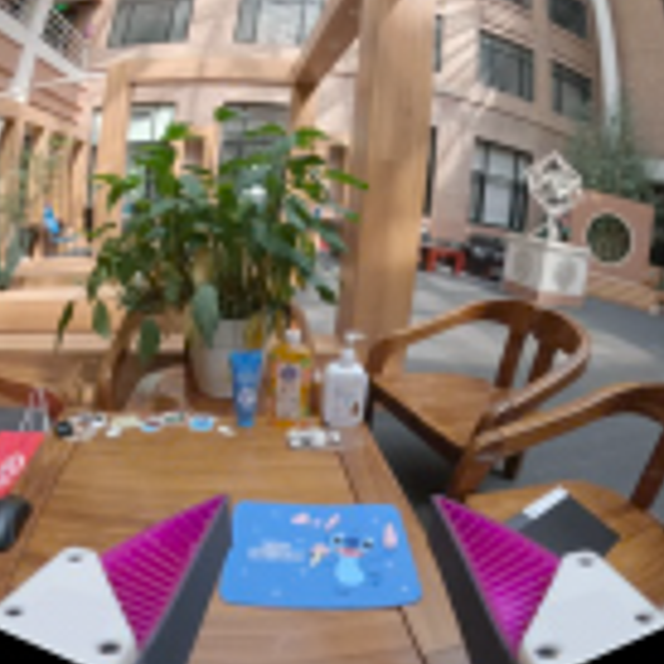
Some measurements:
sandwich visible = 0.
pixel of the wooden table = [128, 487]
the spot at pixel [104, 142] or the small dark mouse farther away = spot at pixel [104, 142]
